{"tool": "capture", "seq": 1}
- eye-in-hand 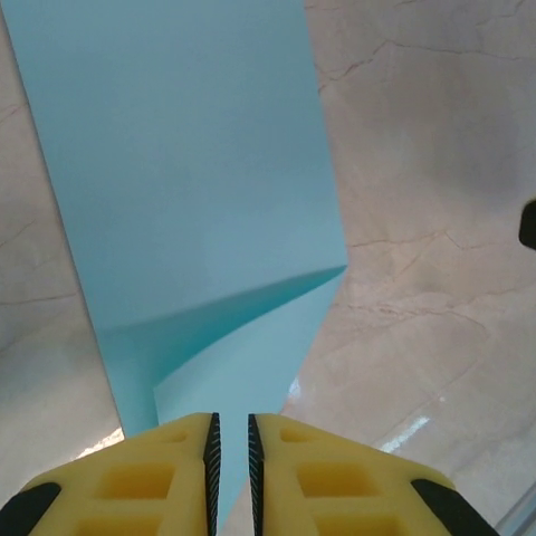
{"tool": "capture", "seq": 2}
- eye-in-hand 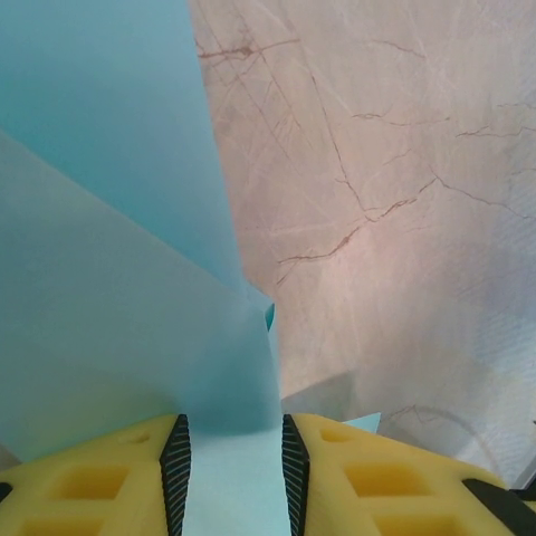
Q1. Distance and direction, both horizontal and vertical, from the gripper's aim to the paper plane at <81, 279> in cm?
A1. You point straight at the paper plane at <81, 279> after moving 2.5 centimeters to the left and 3.9 centimeters up.

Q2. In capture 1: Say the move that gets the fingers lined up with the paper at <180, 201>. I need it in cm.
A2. The planar move that aligns the end effector with the paper at <180, 201> is 1.7 centimeters to the left and 2.9 centimeters up.

